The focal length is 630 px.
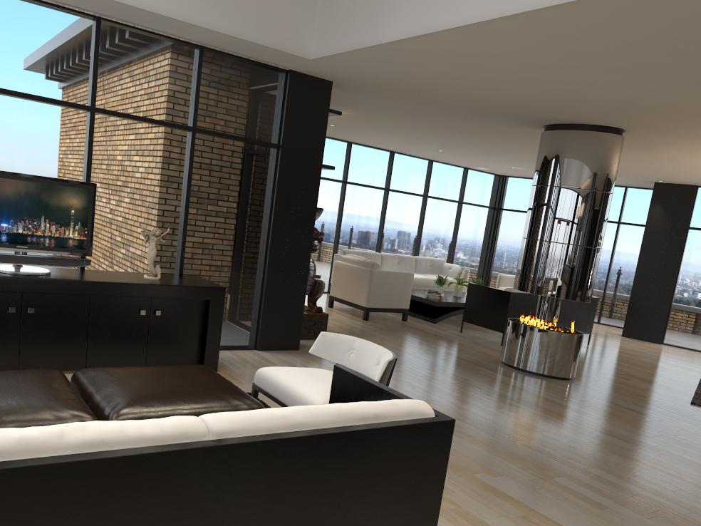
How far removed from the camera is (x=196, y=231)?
590cm

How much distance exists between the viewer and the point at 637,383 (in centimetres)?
729

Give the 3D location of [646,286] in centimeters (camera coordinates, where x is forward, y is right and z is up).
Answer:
(1103, 518, -41)

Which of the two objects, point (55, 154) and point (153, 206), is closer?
point (55, 154)

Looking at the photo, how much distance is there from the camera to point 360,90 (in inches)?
261

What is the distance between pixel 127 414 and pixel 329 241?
8.76 m

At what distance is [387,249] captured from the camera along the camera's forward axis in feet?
40.4

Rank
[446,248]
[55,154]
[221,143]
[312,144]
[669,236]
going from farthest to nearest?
[446,248] → [669,236] → [312,144] → [221,143] → [55,154]

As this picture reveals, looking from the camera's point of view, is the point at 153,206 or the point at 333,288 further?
the point at 333,288

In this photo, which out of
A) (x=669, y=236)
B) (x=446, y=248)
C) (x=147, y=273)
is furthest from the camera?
(x=446, y=248)

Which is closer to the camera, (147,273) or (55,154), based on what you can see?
(55,154)

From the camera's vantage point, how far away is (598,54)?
4.31 metres

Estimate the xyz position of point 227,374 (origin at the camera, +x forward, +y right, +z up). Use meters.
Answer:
(5.32, -1.05, -0.95)

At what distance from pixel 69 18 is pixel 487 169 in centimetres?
925

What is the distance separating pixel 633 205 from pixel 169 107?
9795 millimetres

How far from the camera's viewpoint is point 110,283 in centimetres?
474

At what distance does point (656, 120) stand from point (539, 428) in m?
3.18

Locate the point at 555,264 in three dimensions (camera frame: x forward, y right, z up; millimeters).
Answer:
(6882, 2228, -24)

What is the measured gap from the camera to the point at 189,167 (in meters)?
5.73

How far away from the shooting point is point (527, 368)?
702 centimetres

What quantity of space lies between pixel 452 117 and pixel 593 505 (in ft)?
16.3

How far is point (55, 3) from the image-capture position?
196 inches

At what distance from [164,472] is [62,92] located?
425cm
